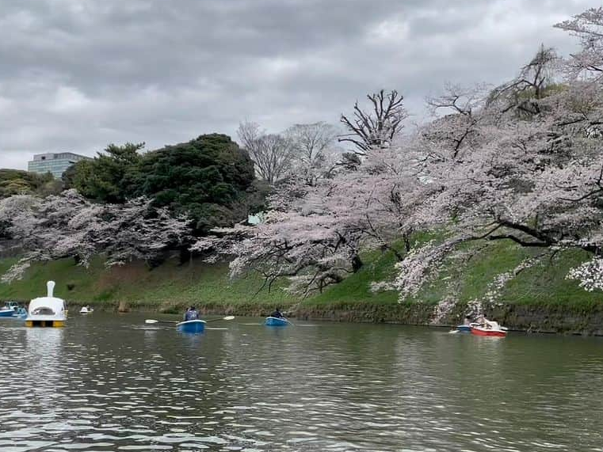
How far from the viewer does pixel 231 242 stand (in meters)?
50.5

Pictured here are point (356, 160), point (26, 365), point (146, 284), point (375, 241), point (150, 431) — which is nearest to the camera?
point (150, 431)

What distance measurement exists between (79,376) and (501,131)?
20.4 meters

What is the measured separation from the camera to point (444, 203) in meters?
27.0

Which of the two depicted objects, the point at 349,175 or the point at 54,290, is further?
the point at 54,290

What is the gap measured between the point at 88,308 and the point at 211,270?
9.85m

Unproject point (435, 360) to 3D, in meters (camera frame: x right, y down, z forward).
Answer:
(3.68, 3.71, 18.15)

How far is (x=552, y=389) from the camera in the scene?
13047 mm

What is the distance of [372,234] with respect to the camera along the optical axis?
3792cm

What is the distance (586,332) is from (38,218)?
55.7m

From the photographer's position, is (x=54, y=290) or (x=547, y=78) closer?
(x=547, y=78)

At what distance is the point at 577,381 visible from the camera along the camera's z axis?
555 inches

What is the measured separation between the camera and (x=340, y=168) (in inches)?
1787

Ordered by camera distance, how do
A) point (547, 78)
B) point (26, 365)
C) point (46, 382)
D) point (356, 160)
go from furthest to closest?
1. point (356, 160)
2. point (547, 78)
3. point (26, 365)
4. point (46, 382)

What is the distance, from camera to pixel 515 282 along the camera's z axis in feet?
101

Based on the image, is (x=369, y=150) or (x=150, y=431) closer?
(x=150, y=431)

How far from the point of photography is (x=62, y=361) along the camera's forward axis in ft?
59.4

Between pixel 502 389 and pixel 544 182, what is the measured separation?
12.0 meters

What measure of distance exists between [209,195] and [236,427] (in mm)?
47242

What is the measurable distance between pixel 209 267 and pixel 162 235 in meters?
4.65

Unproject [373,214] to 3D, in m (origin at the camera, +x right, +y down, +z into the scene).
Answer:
(3.98, -0.61, 36.61)

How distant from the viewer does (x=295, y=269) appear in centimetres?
4217

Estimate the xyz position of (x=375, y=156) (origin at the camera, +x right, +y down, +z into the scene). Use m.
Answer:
(4.20, -3.97, 37.78)
